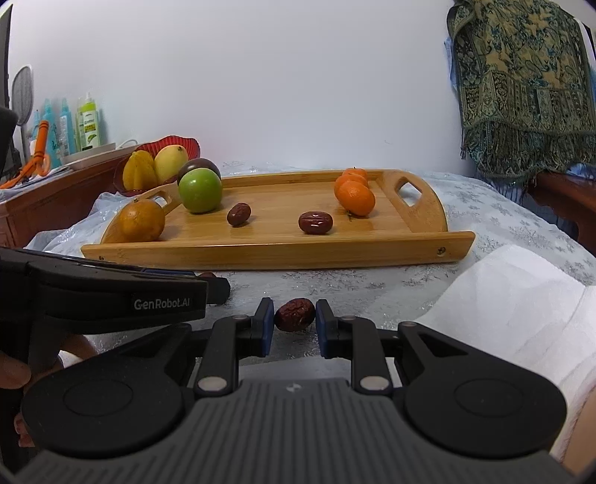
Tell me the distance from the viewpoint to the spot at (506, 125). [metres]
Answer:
Its depth is about 0.501 metres.
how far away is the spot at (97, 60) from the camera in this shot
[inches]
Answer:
The depth is 25.2 inches.
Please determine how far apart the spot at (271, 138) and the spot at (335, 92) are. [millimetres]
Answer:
Somewhere around 220 millimetres.
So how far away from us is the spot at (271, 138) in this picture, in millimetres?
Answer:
Somewhere near 741 millimetres.
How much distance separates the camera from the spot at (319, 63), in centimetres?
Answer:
63.9 centimetres or so.
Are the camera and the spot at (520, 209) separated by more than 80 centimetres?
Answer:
No
